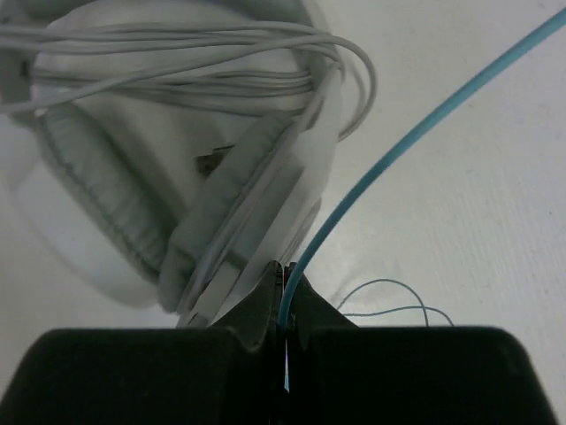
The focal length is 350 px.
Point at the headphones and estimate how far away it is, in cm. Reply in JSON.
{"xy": [77, 185], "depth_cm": 14.6}
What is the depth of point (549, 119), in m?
0.238
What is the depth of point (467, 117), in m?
0.237
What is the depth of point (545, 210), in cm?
24.2
